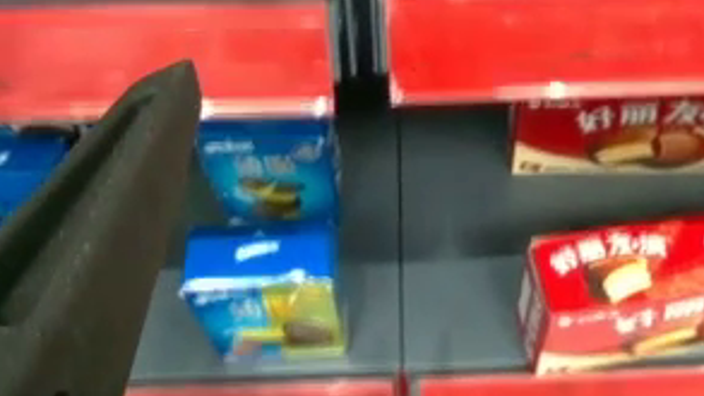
Estimate the true distance between the surface at (x=142, y=15) and the surface at (x=537, y=181). (in cm) Round it. Say it as you would aloud.

Forty-three centimetres

Tell me which of the surface at (x=142, y=15) and the surface at (x=438, y=385) sits nearer to the lens.

The surface at (x=142, y=15)

From the camera's point of view, which is nearer: the surface at (x=551, y=207) or the surface at (x=630, y=1)?

The surface at (x=630, y=1)

